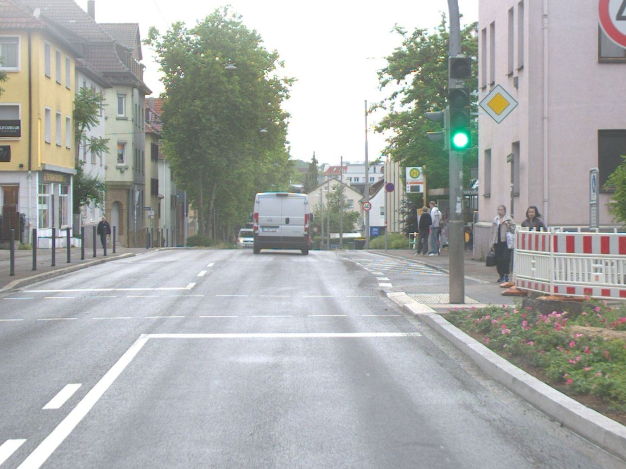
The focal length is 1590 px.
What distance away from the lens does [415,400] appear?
11709 mm

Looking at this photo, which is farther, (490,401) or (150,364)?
(150,364)

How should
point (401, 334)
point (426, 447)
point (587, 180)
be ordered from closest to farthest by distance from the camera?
1. point (426, 447)
2. point (401, 334)
3. point (587, 180)

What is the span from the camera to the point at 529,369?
12.9 meters

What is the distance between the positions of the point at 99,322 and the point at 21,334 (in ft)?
5.61

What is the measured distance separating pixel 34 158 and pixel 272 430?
186 ft

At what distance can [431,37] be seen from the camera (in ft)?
221

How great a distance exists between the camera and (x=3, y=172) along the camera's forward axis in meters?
54.1

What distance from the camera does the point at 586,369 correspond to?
12.5 m

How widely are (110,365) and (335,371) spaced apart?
2025mm

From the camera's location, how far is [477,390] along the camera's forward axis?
12189 millimetres

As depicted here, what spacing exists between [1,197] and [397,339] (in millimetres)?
39184

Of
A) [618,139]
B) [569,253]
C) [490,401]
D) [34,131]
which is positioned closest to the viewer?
[490,401]

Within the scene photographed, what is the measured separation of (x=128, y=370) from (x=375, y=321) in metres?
6.10

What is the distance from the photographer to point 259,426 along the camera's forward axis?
34.1ft

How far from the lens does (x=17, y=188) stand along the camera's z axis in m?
65.9

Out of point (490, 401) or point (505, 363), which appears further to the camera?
point (505, 363)

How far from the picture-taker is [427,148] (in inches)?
2635

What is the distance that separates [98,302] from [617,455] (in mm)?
14968

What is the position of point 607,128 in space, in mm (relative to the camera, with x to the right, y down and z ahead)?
(7217, -2576, 38807)

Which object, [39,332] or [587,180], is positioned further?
[587,180]

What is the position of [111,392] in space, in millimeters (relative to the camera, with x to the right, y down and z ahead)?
(-1539, 1199, 12138)

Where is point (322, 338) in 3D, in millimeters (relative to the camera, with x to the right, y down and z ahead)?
(105, 1092, 16730)
